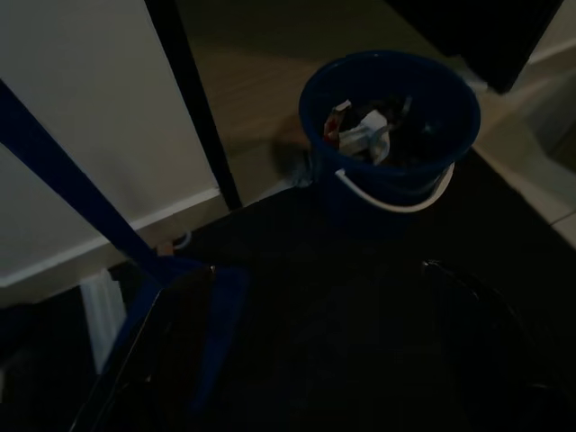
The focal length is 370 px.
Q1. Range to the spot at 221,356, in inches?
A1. Its depth is about 22.8 in.

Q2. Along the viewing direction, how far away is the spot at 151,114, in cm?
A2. 51.6 cm.

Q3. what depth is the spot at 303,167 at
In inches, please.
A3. Depth: 32.0 in.

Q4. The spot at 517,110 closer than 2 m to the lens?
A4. Yep

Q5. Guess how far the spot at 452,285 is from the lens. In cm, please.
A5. That's 9.1 cm.

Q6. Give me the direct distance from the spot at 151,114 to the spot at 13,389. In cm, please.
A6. approx 49.6 cm

